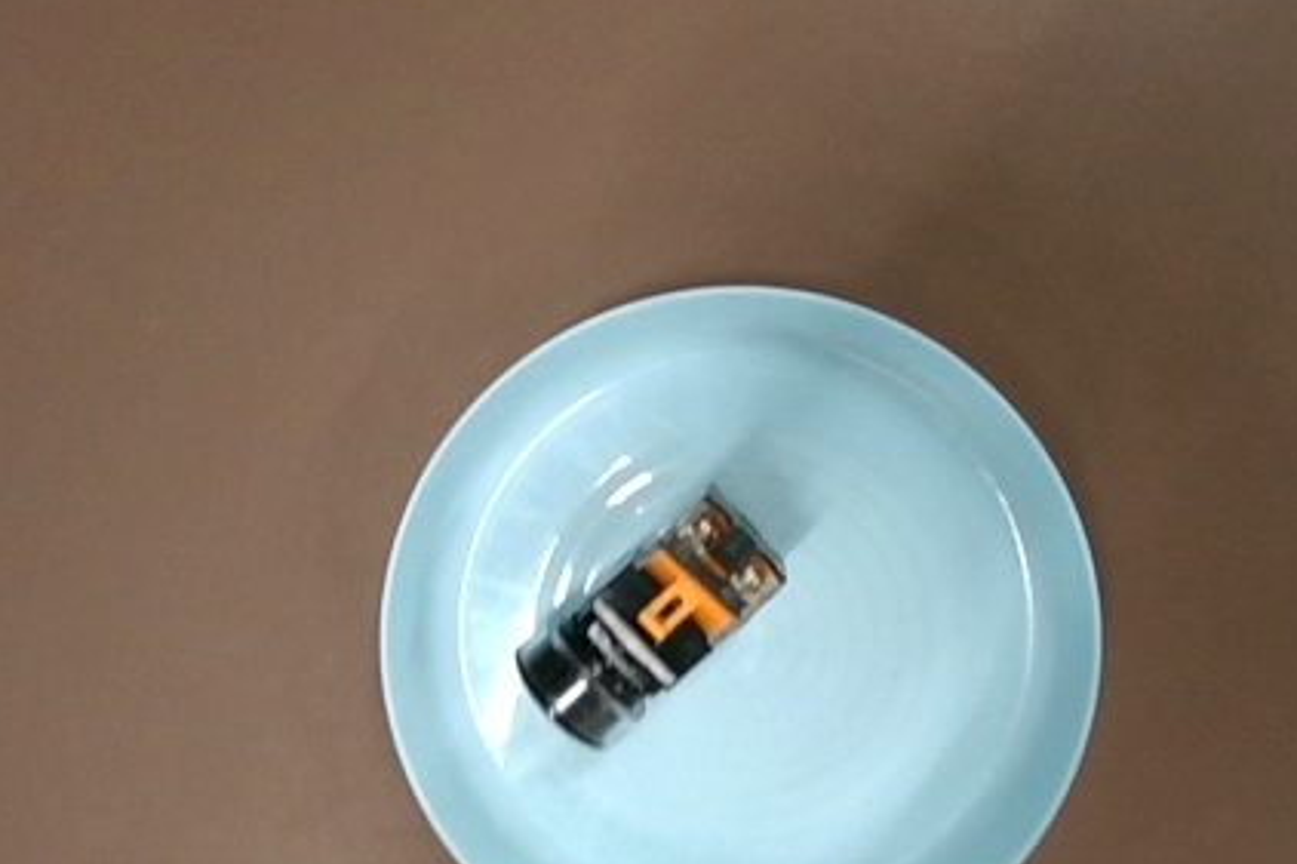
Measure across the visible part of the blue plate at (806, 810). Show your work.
Actual size ~ 18.6 cm
Edge pixels: (382, 641), (1101, 641)
Size in pixels = 1101 - 382 = 719 px
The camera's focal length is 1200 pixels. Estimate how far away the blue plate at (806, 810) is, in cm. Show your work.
Depth = focal length * actual size / size in pixels = 1200 * 18.6 / 719 = 31.0 cm
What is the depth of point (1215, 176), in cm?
31.3
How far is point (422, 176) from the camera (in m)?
0.31
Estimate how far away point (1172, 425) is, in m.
0.32
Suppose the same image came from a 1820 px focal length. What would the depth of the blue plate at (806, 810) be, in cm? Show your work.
Depth = focal length * actual size / size in pixels = 1820 * 18.6 / 719 = 47.1 cm
